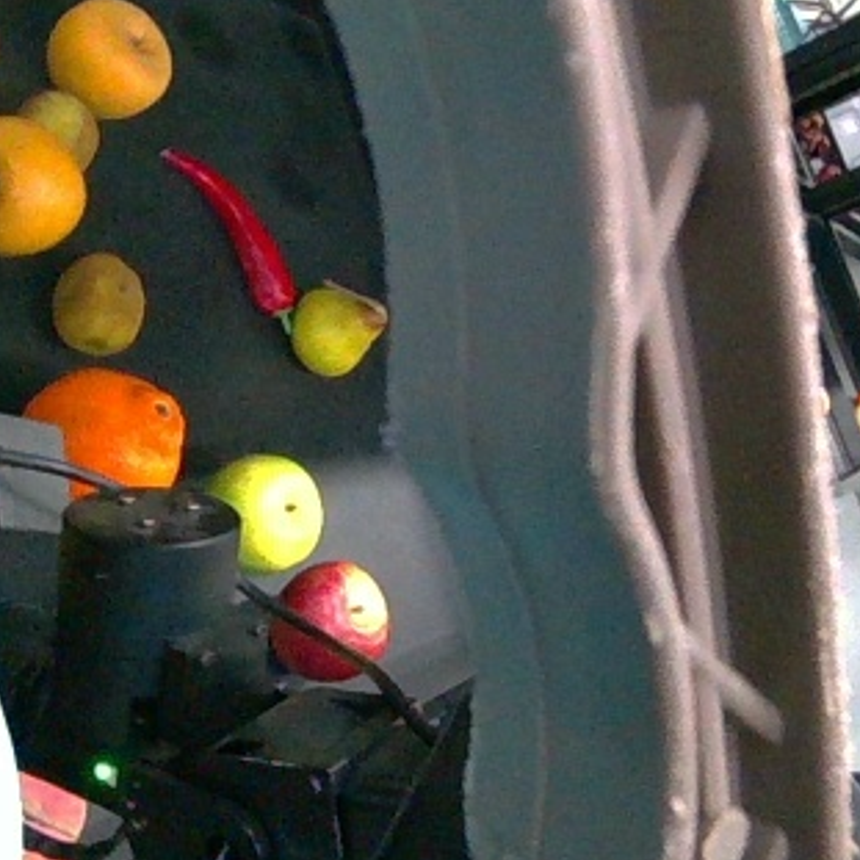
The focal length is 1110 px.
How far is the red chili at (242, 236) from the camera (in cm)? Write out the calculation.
Physical size ~ 14.0 cm
Endpoints: (192, 156), (289, 310)
Size in the image = sqrt((289 - 192)**2 + (310 - 156)**2) = 182 px
Depth = focal length * physical size / size in the image = 1110 * 14.0 / 182 = 85.4 cm
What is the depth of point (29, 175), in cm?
62.5
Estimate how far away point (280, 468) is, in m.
0.732
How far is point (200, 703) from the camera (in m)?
0.344
